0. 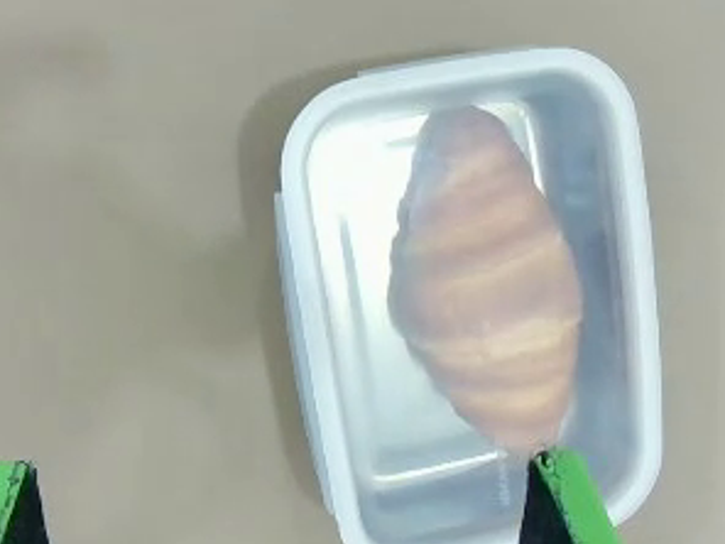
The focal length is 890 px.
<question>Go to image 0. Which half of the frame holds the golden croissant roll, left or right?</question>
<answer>right</answer>
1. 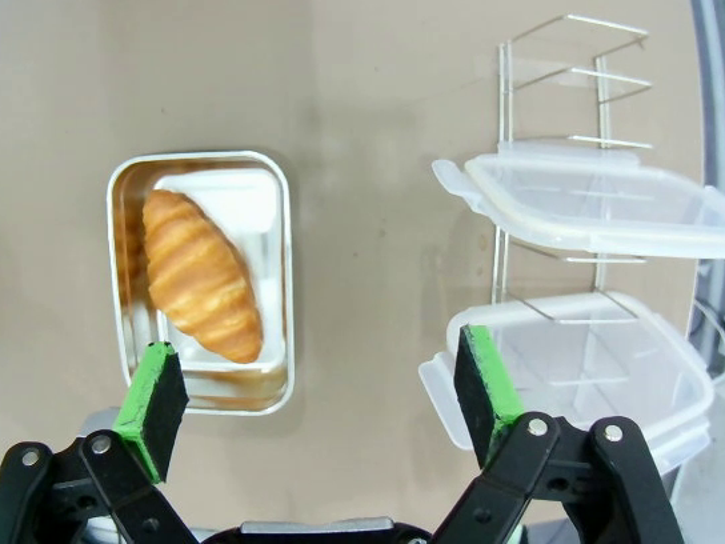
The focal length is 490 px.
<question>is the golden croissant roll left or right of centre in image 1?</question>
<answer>left</answer>
